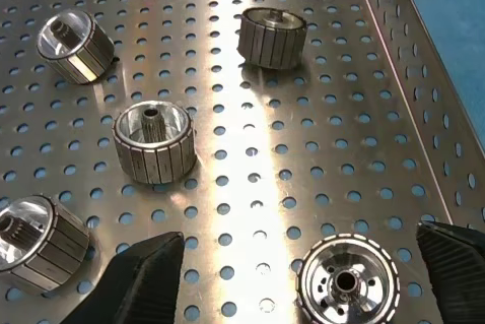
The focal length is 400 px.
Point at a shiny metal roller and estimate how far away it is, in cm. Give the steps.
Position in the image: (35, 243)
Endpoints: (14, 285), (54, 203)
Size in pixels = √((54 − 14)² + (285 − 203)²) = 91 px
True size ≈ 3.4 cm
Distance = focal length × true size / size in pixels = 400 × 3.4 / 91 = 14.9 cm
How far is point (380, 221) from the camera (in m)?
0.174
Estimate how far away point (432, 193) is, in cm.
18.1
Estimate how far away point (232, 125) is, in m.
0.202
